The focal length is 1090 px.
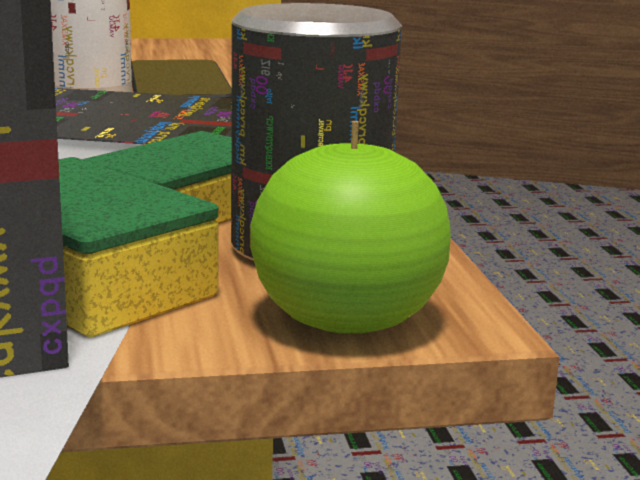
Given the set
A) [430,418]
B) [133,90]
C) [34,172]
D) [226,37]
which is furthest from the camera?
[226,37]

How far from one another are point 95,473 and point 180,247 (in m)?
0.886

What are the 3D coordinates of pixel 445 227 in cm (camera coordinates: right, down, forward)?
(4.7, -0.5, 40.4)

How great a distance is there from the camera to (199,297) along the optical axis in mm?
443

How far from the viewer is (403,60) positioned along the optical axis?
12.019 feet

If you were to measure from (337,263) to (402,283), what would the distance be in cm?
2.5

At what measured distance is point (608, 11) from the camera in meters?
3.471

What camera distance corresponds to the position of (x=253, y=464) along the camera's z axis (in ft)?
4.212

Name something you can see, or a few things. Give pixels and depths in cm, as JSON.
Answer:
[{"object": "phone", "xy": [180, 78], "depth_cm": 85.9}]

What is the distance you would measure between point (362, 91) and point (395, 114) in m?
0.031

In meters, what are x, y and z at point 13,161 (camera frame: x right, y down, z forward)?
(-0.100, -0.025, 0.353)

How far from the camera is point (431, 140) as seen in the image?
372.8 centimetres

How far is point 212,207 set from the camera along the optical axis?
0.437 metres

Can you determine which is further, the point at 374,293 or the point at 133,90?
the point at 133,90

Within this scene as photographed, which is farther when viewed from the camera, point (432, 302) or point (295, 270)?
point (432, 302)

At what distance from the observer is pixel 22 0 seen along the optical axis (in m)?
0.339

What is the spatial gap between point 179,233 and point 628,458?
1692 mm

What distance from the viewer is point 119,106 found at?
0.692m
